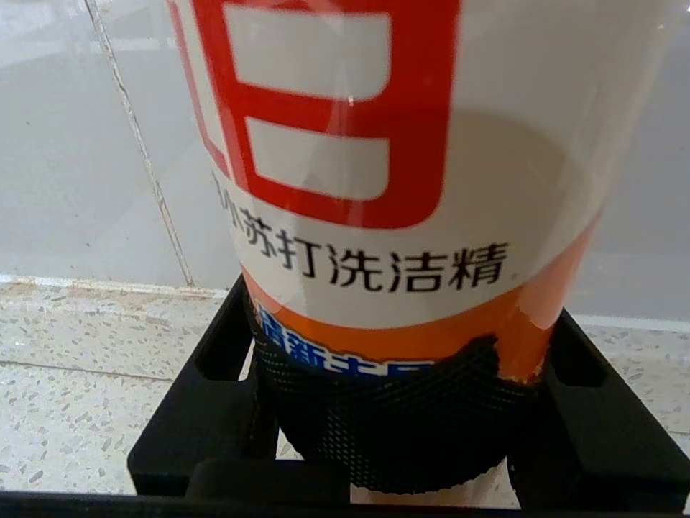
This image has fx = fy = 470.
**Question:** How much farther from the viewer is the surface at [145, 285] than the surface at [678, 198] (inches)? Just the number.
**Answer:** 2.2

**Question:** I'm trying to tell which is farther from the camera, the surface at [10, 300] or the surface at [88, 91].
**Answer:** surface at [10, 300]

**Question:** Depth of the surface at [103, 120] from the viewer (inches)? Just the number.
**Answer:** 6.7

